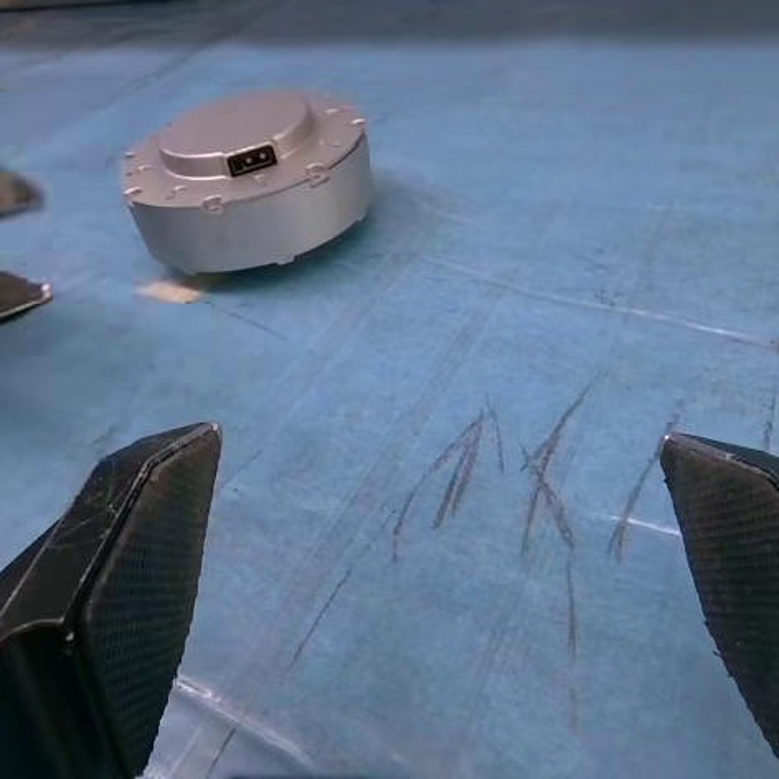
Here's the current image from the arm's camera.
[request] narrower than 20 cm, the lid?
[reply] Yep.
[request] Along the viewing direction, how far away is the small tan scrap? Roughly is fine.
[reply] 24 cm.
